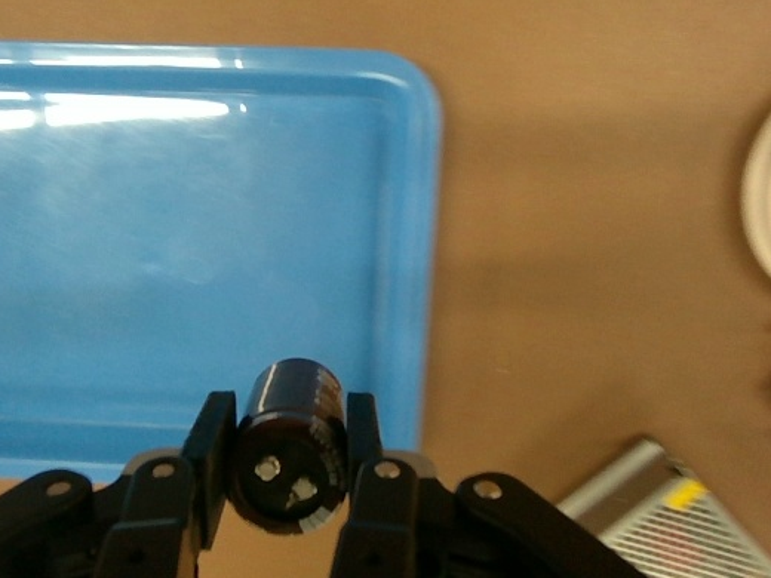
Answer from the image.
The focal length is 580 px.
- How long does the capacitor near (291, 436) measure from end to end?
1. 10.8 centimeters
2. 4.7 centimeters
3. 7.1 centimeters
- 2
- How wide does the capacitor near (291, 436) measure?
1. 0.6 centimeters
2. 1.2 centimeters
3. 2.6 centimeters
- 3
